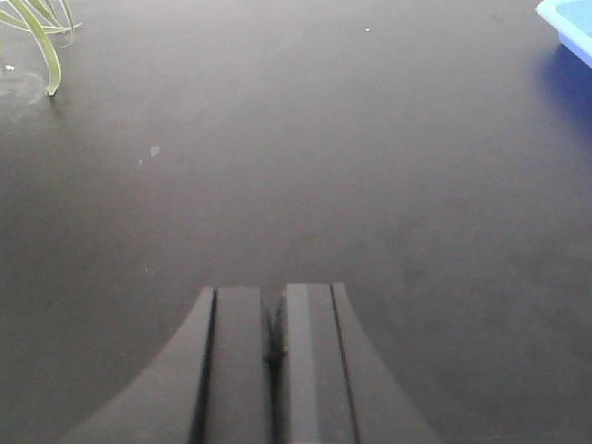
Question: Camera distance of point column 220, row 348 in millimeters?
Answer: 98

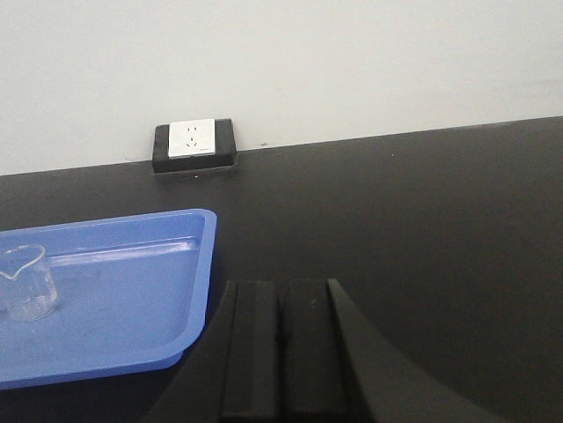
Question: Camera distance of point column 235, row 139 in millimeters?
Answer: 869

